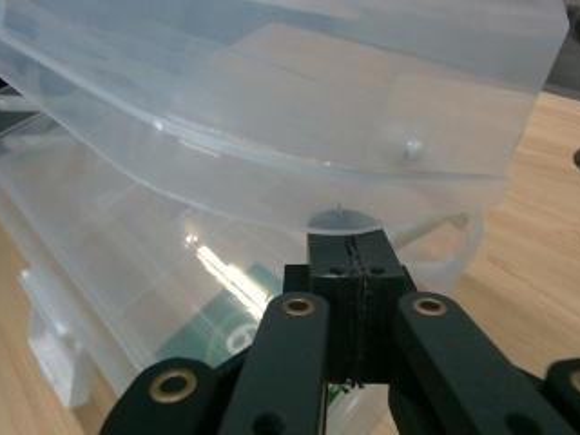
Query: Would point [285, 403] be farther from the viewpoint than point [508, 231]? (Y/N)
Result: N
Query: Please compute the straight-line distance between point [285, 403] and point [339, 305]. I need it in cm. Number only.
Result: 3.4
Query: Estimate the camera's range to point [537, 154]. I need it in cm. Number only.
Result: 36.1
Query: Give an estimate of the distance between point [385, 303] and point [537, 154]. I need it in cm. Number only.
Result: 36.2
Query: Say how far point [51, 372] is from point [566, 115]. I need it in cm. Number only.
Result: 49.3
